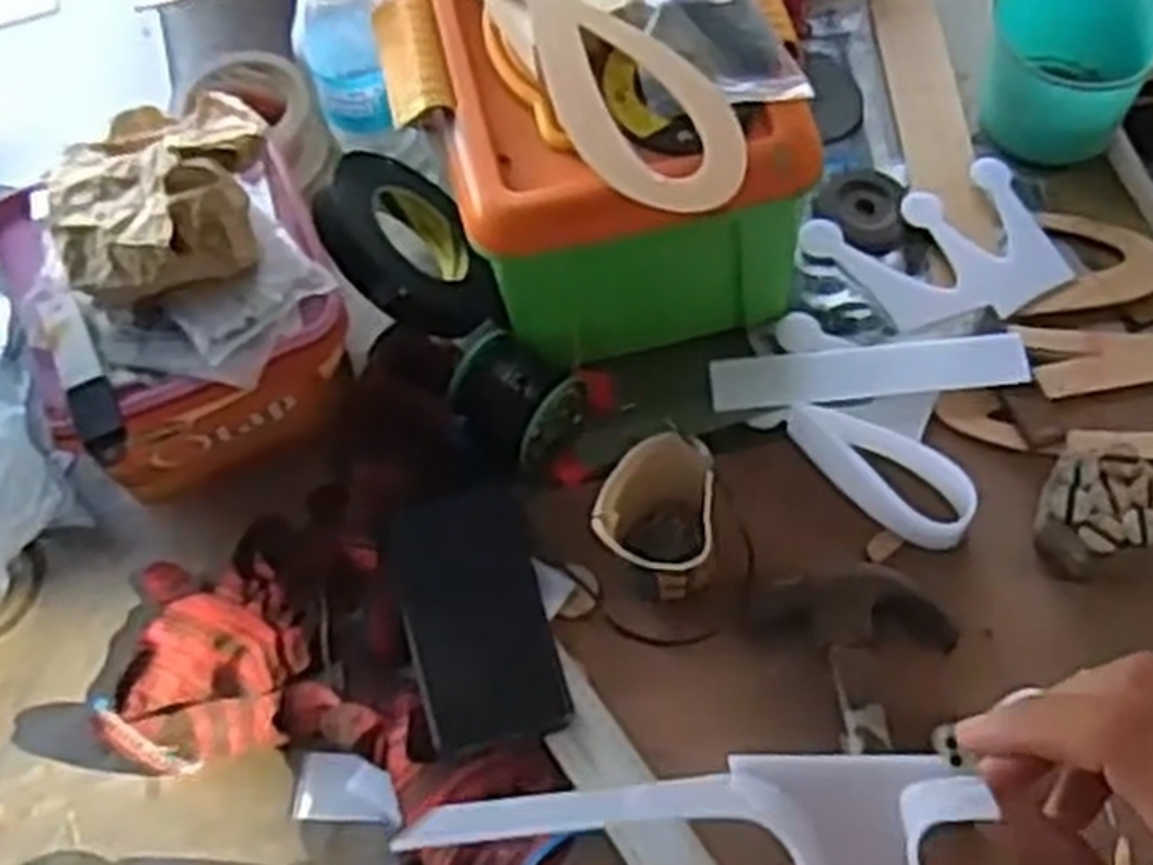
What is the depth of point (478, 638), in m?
0.772
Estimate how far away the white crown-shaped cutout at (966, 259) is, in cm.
92.3
